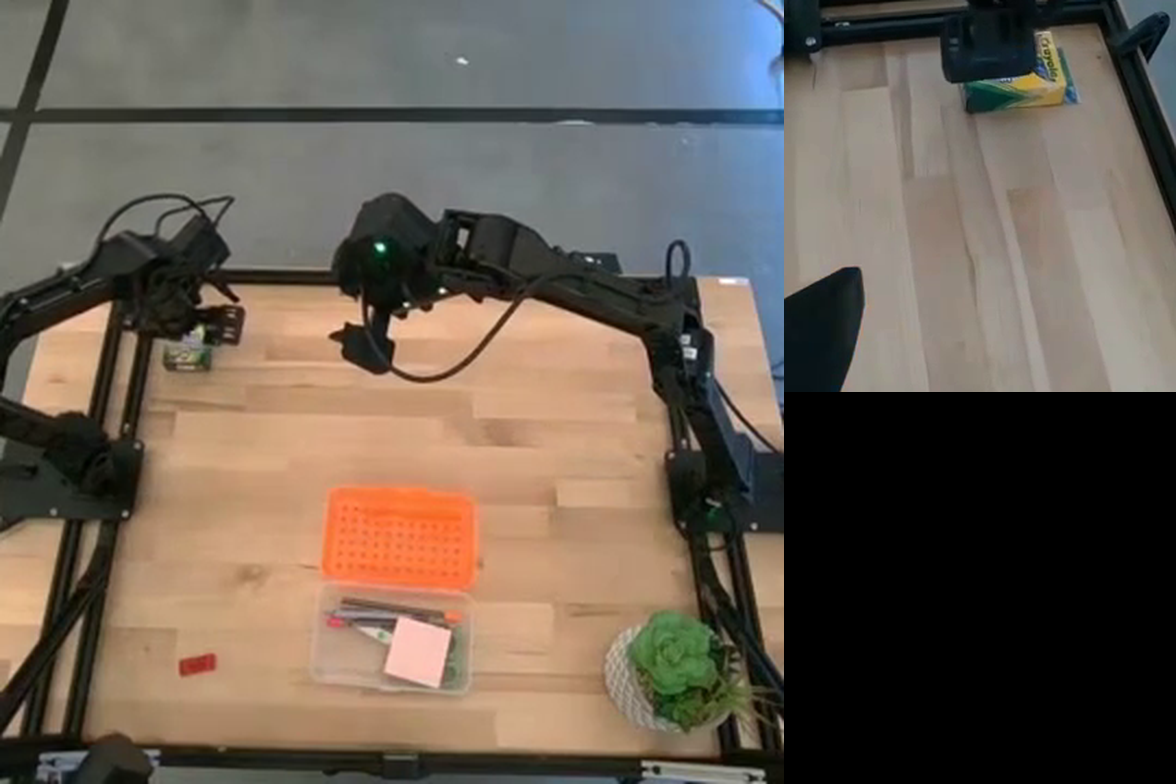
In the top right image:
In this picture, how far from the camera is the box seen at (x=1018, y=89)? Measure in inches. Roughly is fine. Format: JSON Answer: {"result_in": 17}
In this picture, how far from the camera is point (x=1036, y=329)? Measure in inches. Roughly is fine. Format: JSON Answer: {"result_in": 14}
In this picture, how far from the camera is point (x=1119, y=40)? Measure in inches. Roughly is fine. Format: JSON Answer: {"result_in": 19}
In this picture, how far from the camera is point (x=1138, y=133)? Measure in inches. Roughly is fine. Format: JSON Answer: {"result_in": 18}
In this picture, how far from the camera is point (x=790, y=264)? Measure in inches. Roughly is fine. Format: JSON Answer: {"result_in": 15}
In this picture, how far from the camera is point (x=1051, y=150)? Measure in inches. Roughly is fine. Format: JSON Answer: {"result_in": 17}
